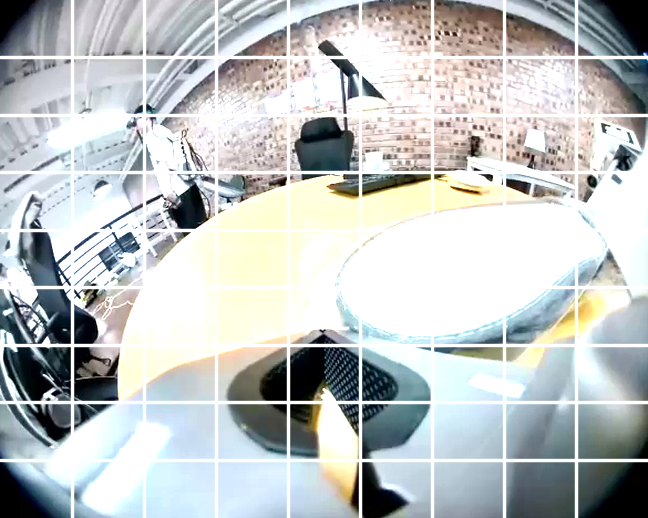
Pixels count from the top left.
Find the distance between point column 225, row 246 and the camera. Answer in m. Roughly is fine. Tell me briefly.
Depth: 0.28 m.

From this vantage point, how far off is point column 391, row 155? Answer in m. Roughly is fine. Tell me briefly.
Estimated at 1.40 m.

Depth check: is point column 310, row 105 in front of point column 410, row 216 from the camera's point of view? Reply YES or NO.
NO

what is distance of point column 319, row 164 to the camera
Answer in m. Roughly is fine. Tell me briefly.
Maybe 1.30 m.

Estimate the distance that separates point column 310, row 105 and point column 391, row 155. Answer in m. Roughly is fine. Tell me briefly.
The distance is about 0.96 m.

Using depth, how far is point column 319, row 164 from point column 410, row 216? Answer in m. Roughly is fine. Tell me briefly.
~1.28 m

